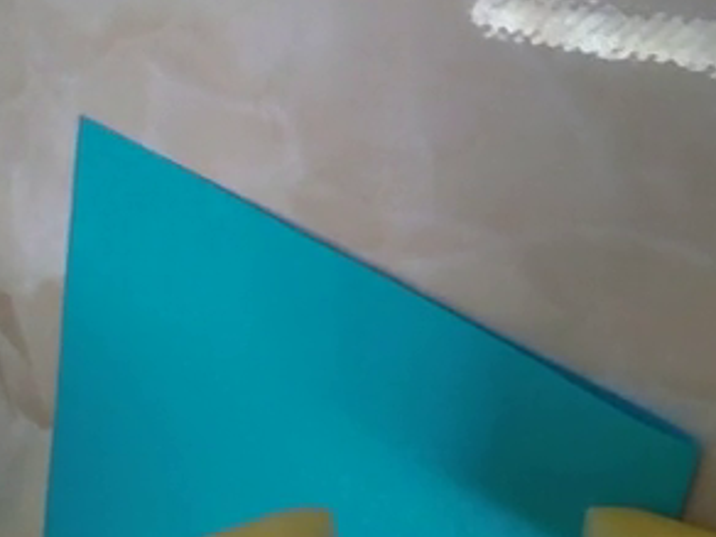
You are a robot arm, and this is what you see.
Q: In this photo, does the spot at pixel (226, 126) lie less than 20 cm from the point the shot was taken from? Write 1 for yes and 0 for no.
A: 1
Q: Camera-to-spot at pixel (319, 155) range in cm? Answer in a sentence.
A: The camera is 11.0 cm from the spot at pixel (319, 155).
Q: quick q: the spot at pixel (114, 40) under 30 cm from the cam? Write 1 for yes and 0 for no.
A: 1
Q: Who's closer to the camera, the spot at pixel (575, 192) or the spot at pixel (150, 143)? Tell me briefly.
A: The spot at pixel (575, 192).
